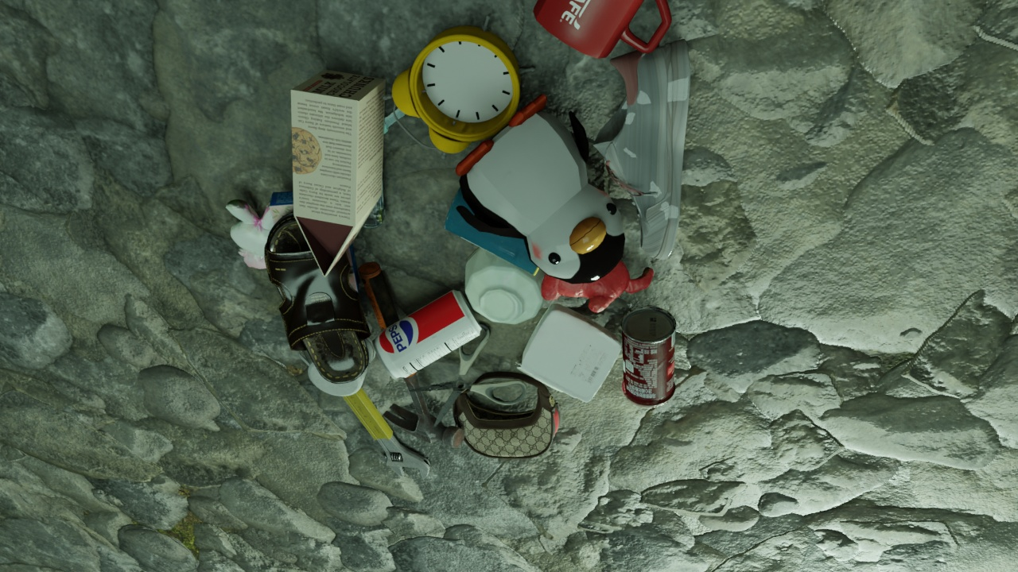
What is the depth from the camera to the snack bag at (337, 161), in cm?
81.0
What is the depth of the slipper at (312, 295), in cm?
92.6
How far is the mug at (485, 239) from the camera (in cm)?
85.8
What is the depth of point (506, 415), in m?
1.069
